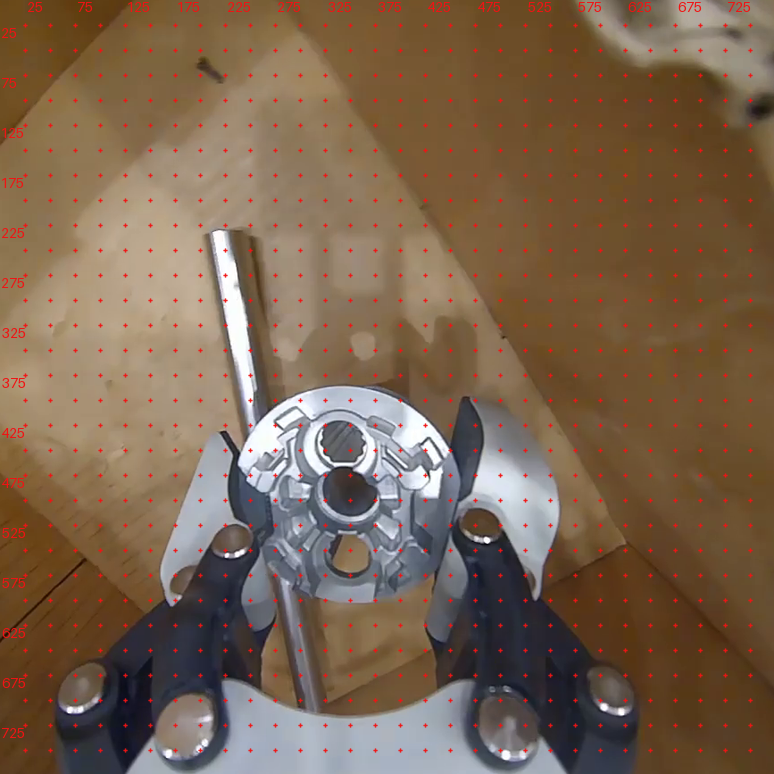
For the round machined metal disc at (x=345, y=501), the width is 4.7cm.
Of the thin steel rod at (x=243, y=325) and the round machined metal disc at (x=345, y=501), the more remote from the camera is the thin steel rod.
